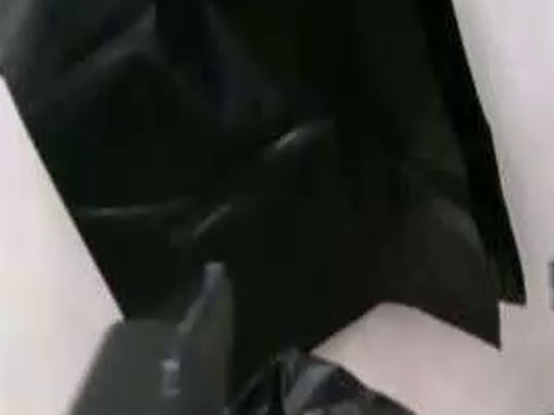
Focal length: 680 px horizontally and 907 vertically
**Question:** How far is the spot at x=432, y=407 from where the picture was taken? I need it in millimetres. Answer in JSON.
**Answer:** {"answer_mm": 619}

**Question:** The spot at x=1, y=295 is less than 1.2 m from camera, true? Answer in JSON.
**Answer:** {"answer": true}

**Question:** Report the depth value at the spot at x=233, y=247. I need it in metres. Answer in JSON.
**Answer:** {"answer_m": 0.504}

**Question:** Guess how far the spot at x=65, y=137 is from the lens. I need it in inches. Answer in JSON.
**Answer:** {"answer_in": 17.7}

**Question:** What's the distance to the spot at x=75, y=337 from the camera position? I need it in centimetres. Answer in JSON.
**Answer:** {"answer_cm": 61.3}

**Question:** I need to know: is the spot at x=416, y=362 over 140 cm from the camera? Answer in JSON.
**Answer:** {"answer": false}

